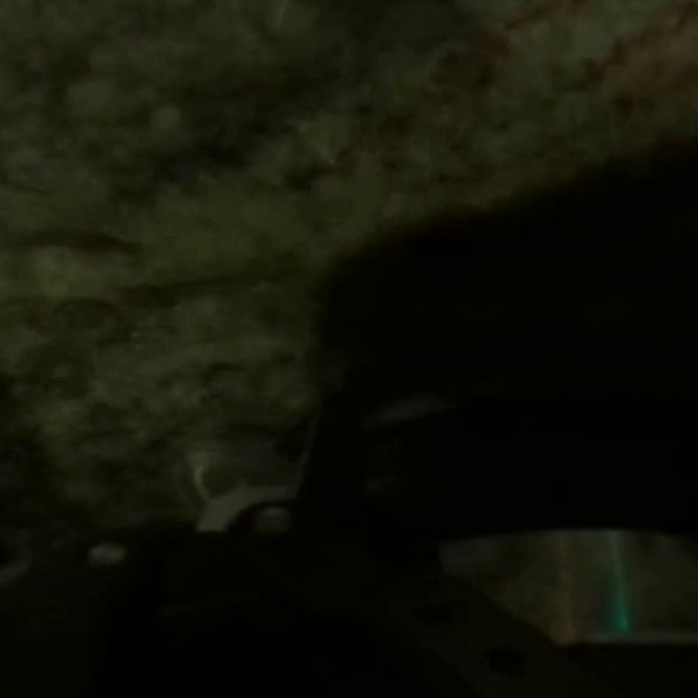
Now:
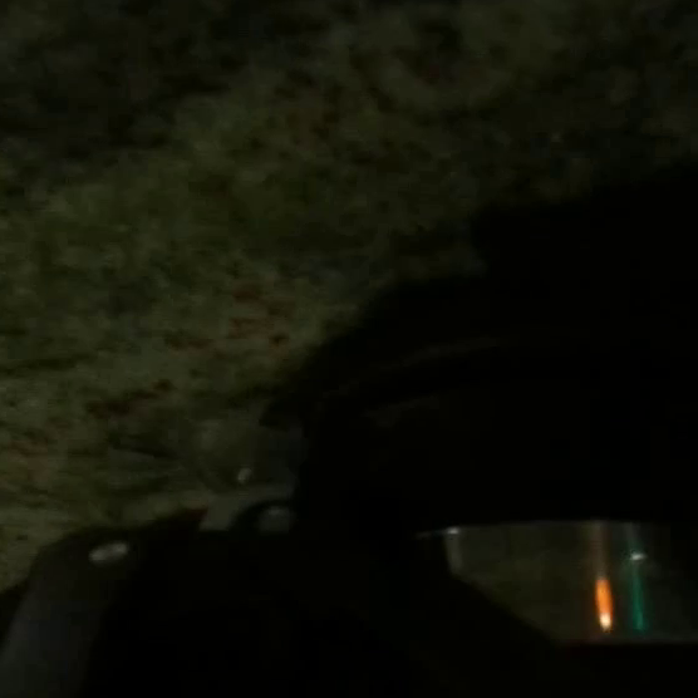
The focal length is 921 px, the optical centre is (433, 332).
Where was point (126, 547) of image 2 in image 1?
on the gripper
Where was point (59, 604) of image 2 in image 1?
on the gripper
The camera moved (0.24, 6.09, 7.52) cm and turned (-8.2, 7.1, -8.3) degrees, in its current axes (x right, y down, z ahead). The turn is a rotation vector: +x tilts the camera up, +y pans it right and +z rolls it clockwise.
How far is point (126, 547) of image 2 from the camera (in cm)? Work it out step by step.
Match in image 1: it moves with the camera, so can't triangulate
Depth ≈ 10.8 cm
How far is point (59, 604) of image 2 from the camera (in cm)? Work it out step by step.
Match in image 1: it moves with the camera, so can't triangulate
Depth ≈ 9.8 cm
